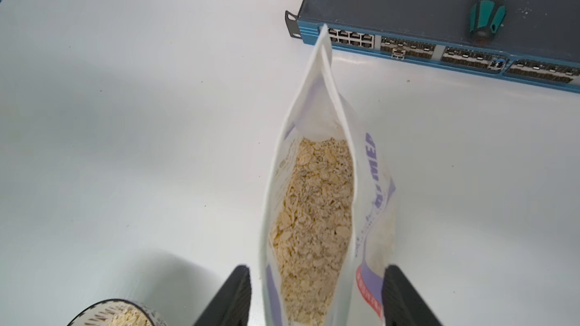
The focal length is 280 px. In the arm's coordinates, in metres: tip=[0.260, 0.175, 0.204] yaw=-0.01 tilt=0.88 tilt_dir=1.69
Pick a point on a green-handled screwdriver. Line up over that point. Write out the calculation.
Green-handled screwdriver: at (489, 11)
Spot straight below the gripper: (346, 261)
Gap right in the picture ≈ 0.143 m
Gap up in the picture ≈ 0.200 m
Picture right, in the arm's axes = (cos(yaw), sin(yaw)) = (cos(-0.01), sin(-0.01)) = (1.000, -0.010)
Picture up, in the arm's axes = (-sin(yaw), cos(yaw)) = (0.010, 1.000)
Move = gap right × picture right + gap up × picture up = 0.143 × (1.000, -0.010) + 0.200 × (0.010, 1.000) = (0.145, 0.199) m
Goal = tip + move = (0.260, 0.175) + (0.145, 0.199) = (0.405, 0.374) m
Length of the move = √(0.145² + 0.199²) = 0.246 m
Already lined up (within 0.02 m)? 0.246 ≥ 0.02, so no
